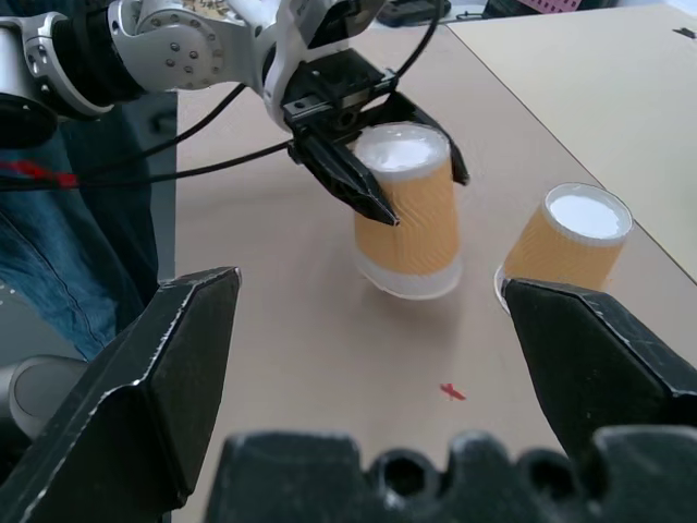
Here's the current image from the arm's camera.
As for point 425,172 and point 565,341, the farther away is point 425,172.
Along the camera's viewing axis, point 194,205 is 15.1 inches out.
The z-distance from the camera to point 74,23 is 10.9 inches.
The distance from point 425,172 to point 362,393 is 5.6 inches.
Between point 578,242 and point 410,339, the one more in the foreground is point 578,242.
